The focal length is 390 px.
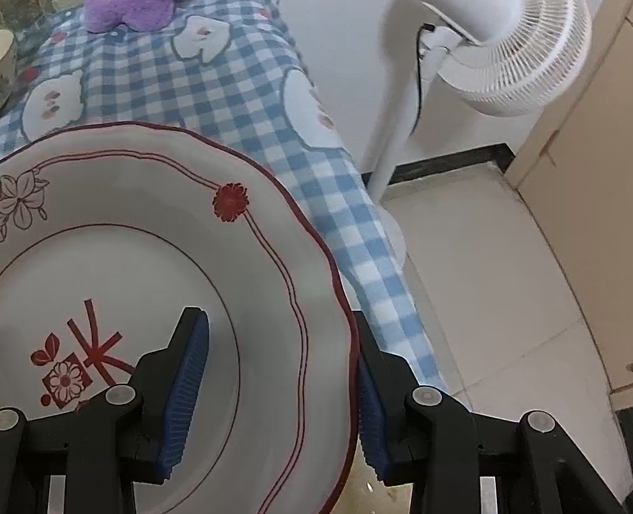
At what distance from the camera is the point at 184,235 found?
0.425 ft

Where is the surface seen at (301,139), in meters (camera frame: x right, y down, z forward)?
(-0.011, -0.093, 0.305)

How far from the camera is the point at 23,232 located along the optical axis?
12.5 centimetres

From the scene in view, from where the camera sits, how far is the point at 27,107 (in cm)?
30.7

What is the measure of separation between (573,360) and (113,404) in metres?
1.272

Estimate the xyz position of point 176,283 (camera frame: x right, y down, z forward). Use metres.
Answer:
(-0.048, 0.010, 0.130)

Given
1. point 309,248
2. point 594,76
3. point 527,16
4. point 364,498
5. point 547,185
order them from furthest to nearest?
point 547,185, point 594,76, point 527,16, point 364,498, point 309,248

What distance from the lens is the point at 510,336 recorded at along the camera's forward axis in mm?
1011

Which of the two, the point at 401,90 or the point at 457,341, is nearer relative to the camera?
the point at 401,90

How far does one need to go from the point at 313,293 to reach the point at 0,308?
0.409 feet

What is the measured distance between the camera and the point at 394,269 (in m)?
0.265

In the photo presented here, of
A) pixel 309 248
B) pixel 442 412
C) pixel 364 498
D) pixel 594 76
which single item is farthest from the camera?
pixel 594 76

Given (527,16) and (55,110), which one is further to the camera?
(527,16)

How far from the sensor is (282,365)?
106 mm

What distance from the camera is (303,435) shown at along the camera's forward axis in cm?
9.4

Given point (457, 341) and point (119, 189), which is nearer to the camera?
point (119, 189)

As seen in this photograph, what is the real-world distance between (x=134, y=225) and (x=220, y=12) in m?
0.375

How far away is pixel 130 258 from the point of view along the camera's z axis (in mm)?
133

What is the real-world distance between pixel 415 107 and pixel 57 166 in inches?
23.25

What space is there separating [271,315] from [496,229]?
1202 mm

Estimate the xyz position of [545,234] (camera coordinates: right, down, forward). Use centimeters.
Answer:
(76.5, -5.8, 114.8)

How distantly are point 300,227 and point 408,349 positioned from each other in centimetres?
15.8

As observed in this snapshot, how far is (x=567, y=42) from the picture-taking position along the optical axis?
14.71 inches
